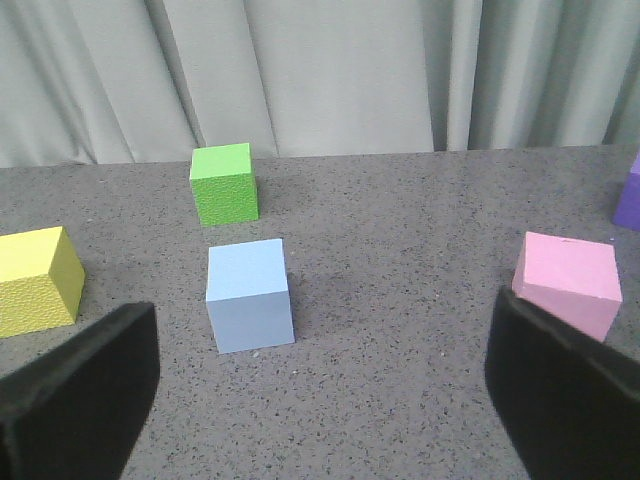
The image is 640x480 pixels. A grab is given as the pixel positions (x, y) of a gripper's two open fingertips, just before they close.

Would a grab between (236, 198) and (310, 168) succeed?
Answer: No

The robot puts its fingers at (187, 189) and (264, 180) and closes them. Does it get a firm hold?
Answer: Yes

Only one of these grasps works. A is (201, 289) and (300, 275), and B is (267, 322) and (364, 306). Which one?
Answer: A

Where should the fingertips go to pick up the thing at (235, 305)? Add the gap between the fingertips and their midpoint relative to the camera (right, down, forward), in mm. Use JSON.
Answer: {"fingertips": [[201, 302], [302, 288]], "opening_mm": 80, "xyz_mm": [-55, 62, 392]}

